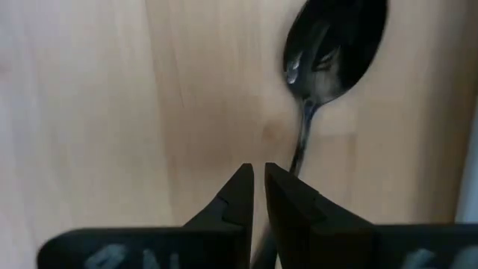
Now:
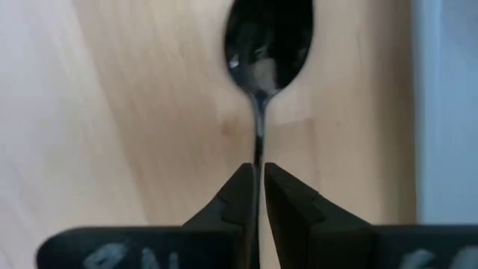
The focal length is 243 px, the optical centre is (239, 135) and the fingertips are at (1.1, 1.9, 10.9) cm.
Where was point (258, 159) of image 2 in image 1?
[295, 164]
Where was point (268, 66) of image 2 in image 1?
[325, 73]
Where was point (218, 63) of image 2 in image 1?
[274, 63]
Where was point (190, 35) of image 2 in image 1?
[252, 32]
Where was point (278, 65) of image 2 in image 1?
[335, 74]
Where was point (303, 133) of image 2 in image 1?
[344, 144]
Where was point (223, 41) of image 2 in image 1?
[283, 41]
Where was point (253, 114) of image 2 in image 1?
[299, 120]
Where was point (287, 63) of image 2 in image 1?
[346, 72]
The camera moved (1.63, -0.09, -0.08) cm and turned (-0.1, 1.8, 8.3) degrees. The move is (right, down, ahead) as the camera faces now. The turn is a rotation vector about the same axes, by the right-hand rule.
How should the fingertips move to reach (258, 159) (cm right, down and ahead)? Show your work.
Match in image 1: (295, 164)
Lens distortion: small
Corrected for the turn = (295, 164) rotated by (0.1, -1.8, -8.3) degrees = (291, 156)
Shift in x = 291 - 258 = 33 px
Pixels from centre = 291 - 239 = 52 px
Depth = (focal length * move right - pixels from centre * move ahead) / shift = (243 * 1.63 - 52 * (-0.08)) / 33 = (396.09 - (-4.16)) / 33 = 400.25 / 33 = 12.1 cm
Right of the camera = (x - centre x) * depth / focal length = (258 - 239) * 12.1 / 243 = 0.9 cm
Down from the camera = (y - centre y) * depth / focal length = (159 - 135) * 12.1 / 243 = 1.2 cm
From the fingertips = (right, down, depth) - fingertips = (0.9, 1.2, 12.1) - (1.1, 1.9, 10.9) = (-0.2, -0.7, 1.2) cm
Would the fingertips close on that exact spot? maybe
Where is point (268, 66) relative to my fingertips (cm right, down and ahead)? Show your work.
Match in image 1: (325, 73)
Lens distortion: small
Corrected for the turn = (325, 73) rotated by (0.1, -1.8, -8.3) degrees = (307, 62)
Shift in x = 307 - 268 = 39 px
Pixels from centre = 307 - 239 = 68 px
Depth = (focal length * move right - pixels from centre * move ahead) / shift = (243 * 1.63 - 68 * (-0.08)) / 39 = (396.09 - (-5.44)) / 39 = 401.53 / 39 = 10.3 cm
Right of the camera = (x - centre x) * depth / focal length = (268 - 239) * 10.3 / 243 = 1.2 cm
Down from the camera = (y - centre y) * depth / focal length = (66 - 135) * 10.3 / 243 = -2.9 cm
From the fingertips = (right, down, depth) - fingertips = (1.2, -2.9, 10.3) - (1.1, 1.9, 10.9) = (0.1, -4.8, -0.6) cm
Would the fingertips close on that exact spot? no
